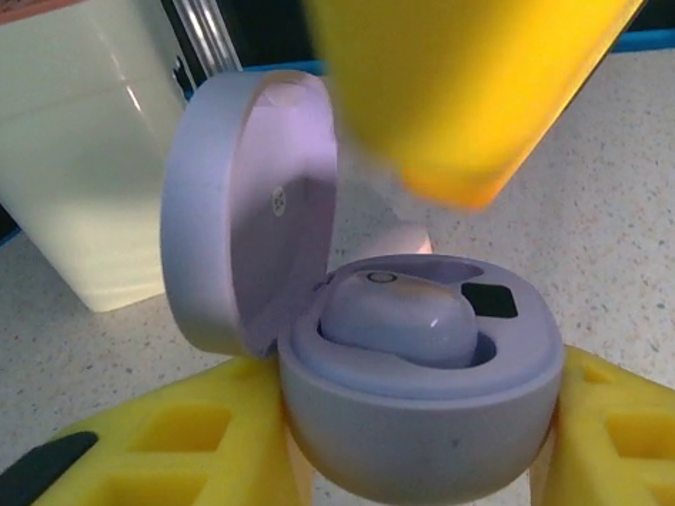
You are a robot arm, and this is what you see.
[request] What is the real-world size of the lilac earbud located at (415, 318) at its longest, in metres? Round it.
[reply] 0.02
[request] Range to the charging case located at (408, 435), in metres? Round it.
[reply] 0.06
